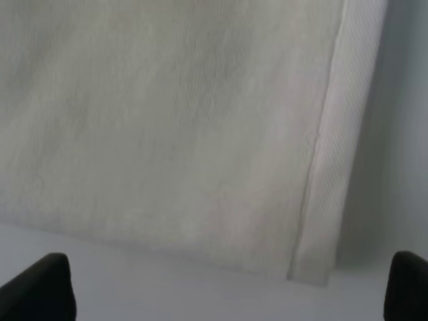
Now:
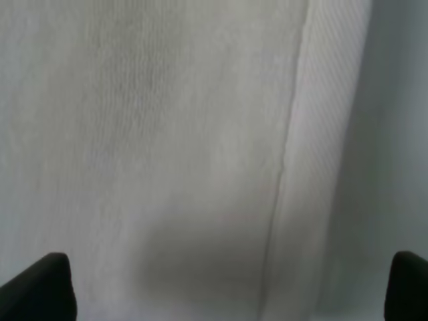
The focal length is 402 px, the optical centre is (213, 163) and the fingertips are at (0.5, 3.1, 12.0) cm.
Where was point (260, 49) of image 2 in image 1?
[305, 53]
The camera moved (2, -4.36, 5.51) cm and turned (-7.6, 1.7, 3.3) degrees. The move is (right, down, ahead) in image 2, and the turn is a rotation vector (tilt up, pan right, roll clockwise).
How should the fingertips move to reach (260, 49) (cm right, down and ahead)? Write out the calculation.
Match in image 1: (305, 53)
Lens distortion: small
Without the rotation = (305, 53) rotated by (7.6, -1.7, -3.3) degrees = (288, -11)
Parallax in y = -11 - 49 = -60 px
Pixels from centre = -11 - 163 = -174 px
Depth = (focal length · move down - pixels from centre · move ahead) / parallax = (402 · (-4.36) - (-174) · 5.51) / (-60) = (-1752.72 - (-958.74)) / (-60) = -793.98 / (-60) = 13.2 cm
Right of the camera = (x - centre x) · depth / focal length = (260 - 213) · 13.2 / 402 = 1.5 cm
Down from the camera = (y - centre y) · depth / focal length = (49 - 163) · 13.2 / 402 = -3.7 cm
From the fingertips = (right, down, depth) - fingertips = (1.5, -3.7, 13.2) - (0.5, 3.1, 12.0) = (1.0, -6.8, 1.2) cm
Is that point where the fingertips would close? no
